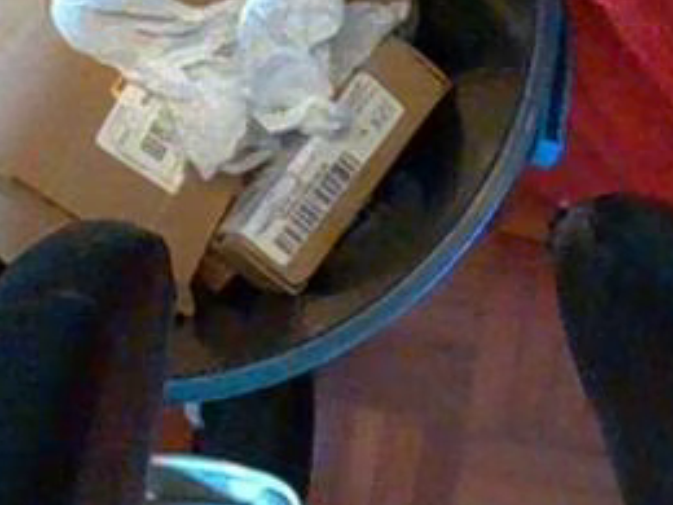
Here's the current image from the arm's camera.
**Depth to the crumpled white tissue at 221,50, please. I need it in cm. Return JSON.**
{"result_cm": 50.2}

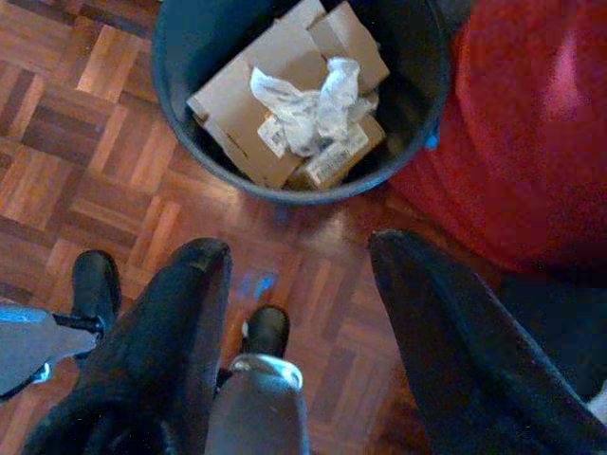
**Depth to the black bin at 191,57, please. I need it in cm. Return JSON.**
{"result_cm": 44.4}

